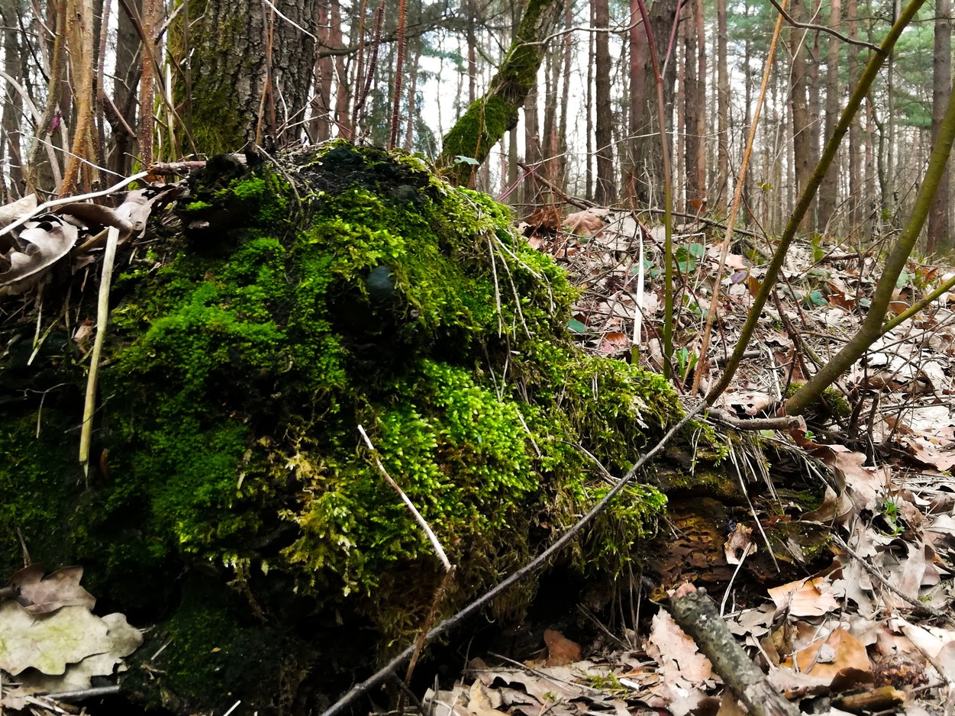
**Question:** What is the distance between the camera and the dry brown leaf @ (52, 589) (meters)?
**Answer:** Looks like 0.494 metres.

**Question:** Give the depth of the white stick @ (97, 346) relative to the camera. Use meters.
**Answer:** 0.490 metres from the camera.

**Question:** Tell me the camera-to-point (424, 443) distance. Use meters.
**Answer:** Approximately 0.511 metres.

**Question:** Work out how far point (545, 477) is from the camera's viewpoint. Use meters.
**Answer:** It's 0.556 metres away.

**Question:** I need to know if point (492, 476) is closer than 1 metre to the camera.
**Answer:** yes

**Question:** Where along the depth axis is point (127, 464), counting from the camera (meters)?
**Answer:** About 0.510 metres from the camera.

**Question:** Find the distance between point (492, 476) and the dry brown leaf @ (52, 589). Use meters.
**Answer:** Straight line: 0.282 metres.

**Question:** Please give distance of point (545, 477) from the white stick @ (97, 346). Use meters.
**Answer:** Best guess: 0.303 metres.

